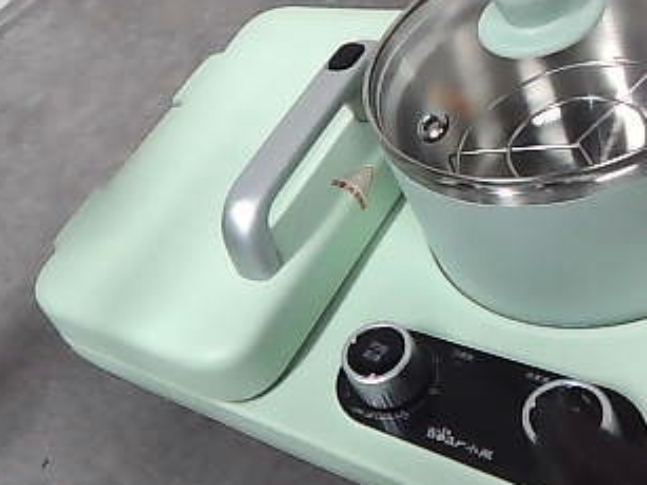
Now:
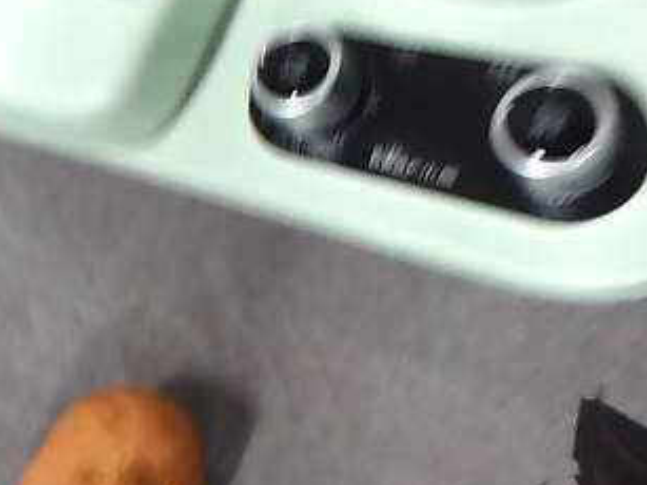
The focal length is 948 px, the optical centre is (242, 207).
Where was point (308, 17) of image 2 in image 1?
[392, 318]
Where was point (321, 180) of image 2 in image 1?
[385, 446]
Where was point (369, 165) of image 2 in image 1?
[425, 441]
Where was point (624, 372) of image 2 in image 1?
out of view
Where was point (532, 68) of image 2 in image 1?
[560, 376]
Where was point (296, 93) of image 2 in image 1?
[373, 375]
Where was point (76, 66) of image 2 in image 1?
[208, 332]
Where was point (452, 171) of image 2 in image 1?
[487, 454]
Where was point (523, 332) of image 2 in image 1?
out of view
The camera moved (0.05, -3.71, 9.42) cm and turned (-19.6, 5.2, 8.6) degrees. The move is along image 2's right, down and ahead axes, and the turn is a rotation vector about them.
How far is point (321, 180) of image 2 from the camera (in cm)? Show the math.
Match in image 1: (385, 446)
Lens distortion: small
Without the rotation = (385, 446) rotated by (19.6, -5.2, -8.6) degrees = (304, 100)
Shift in y = 100 - 180 = -80 px
Pixels from centre = 100 - 207 = -107 px
Depth = (focal length * move down - pixels from centre * move ahead) / shift = (948 * (-3.71) - (-107) * 9.42) / (-80) = (-3517.08 - (-1007.94)) / (-80) = -2509.14 / (-80) = 31.4 cm
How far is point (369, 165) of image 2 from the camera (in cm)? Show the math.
Match in image 1: (425, 441)
Lens distortion: small
Without the rotation = (425, 441) rotated by (19.6, -5.2, -8.6) degrees = (342, 89)
Shift in y = 89 - 165 = -76 px
Pixels from centre = 89 - 207 = -118 px
Depth = (focal length * move down - pixels from centre * move ahead) / shift = (948 * (-3.71) - (-118) * 9.42) / (-76) = (-3517.08 - (-1111.56)) / (-76) = -2405.52 / (-76) = 31.7 cm
